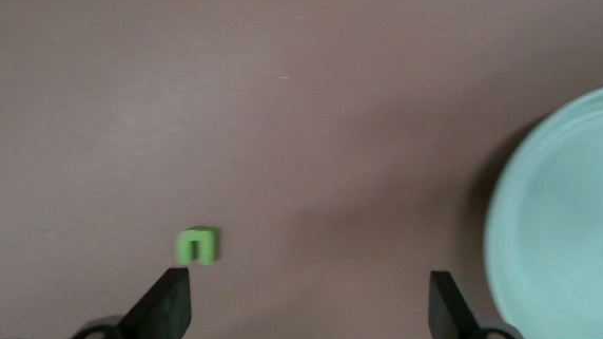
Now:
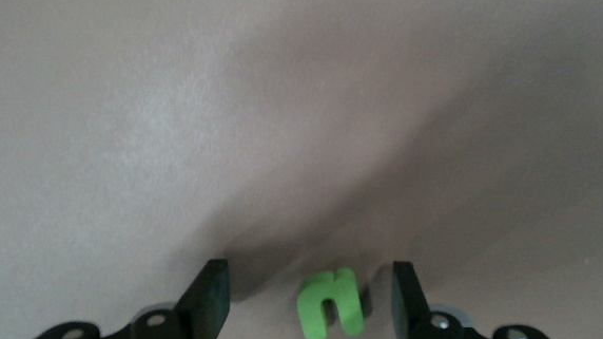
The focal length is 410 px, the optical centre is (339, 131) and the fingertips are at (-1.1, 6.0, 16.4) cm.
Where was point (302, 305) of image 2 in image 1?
[180, 240]
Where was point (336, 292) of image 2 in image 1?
[201, 237]
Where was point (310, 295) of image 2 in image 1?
[184, 236]
